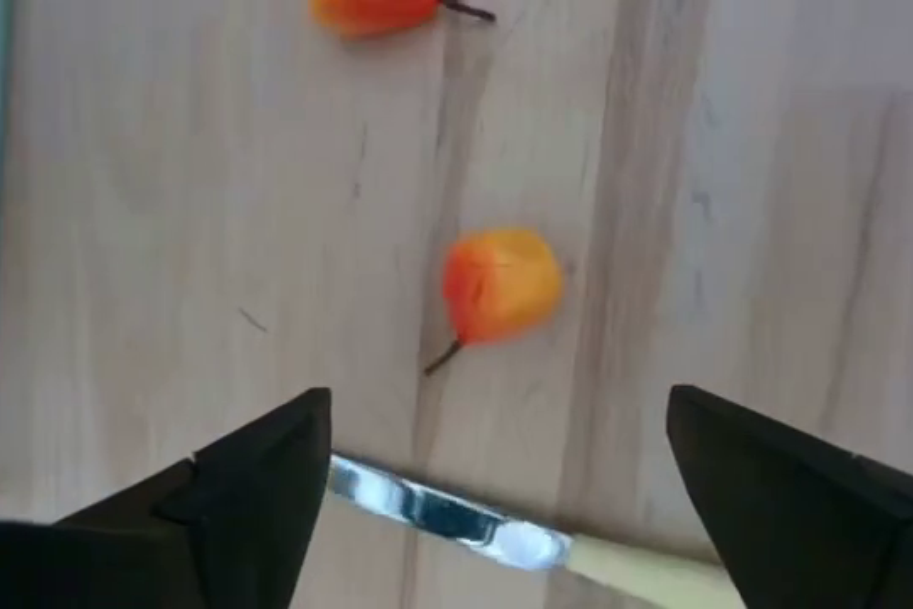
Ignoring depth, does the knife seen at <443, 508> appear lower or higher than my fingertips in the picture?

Lower.

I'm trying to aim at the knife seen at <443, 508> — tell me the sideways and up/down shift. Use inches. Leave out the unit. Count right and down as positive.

[-0.4, +2.2]

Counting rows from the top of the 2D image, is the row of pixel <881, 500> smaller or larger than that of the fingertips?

Larger.

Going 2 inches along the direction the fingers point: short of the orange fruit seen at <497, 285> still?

No.

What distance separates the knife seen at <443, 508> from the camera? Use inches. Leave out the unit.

6.4

